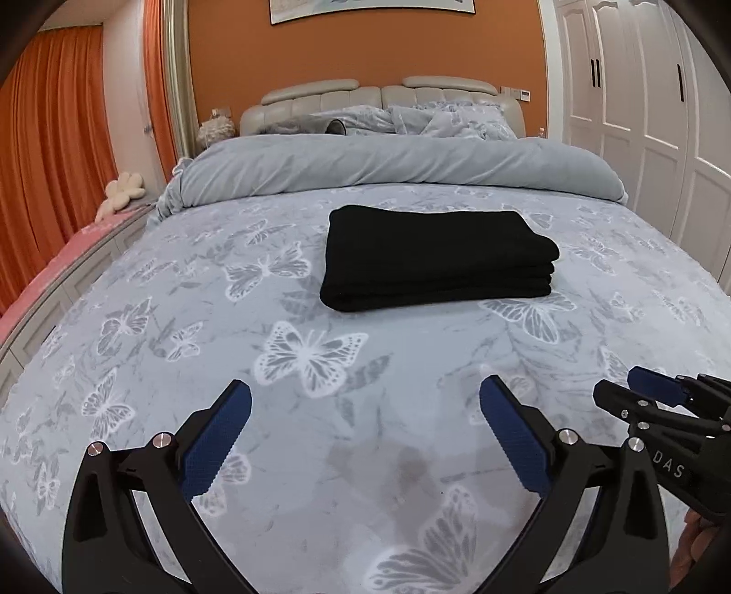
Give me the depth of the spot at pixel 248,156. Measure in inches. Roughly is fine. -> 33
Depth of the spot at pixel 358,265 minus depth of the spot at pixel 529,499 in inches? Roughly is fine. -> 7
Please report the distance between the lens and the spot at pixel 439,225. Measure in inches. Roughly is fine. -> 16
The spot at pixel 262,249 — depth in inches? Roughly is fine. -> 20
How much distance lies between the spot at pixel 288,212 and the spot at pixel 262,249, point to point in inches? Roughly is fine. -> 8
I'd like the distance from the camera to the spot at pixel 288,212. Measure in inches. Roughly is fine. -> 26
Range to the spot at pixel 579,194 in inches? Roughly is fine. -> 28
